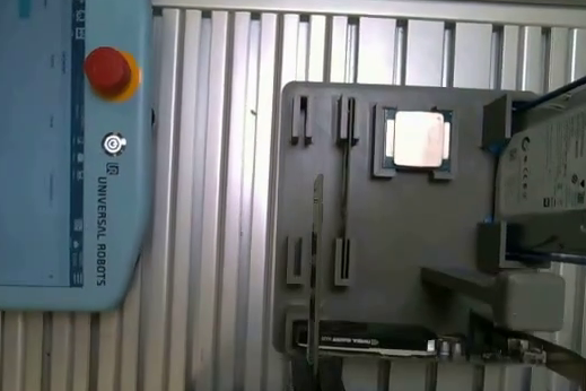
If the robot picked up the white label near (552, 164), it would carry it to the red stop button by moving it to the left in the frame.
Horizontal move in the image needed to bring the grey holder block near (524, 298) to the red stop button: left.
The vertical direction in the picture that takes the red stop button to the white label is down.
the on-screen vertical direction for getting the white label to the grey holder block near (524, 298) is down
